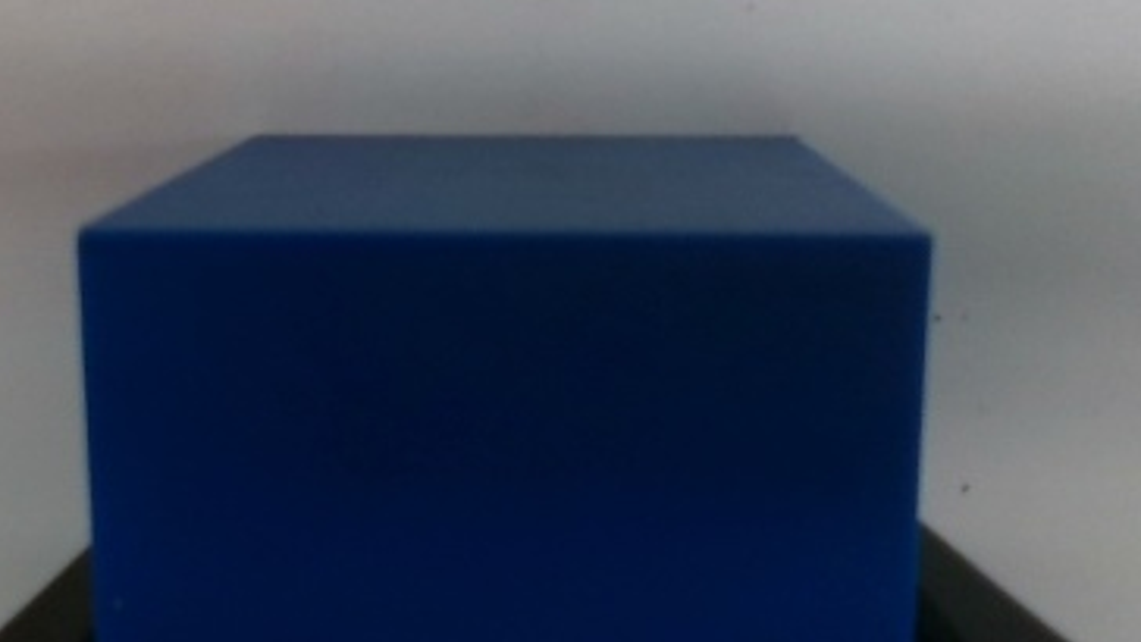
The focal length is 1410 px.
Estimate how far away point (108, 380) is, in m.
0.090
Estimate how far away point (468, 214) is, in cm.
9.4
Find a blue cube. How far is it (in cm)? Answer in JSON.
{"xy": [506, 449], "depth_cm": 9.0}
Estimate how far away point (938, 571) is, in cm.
10.0
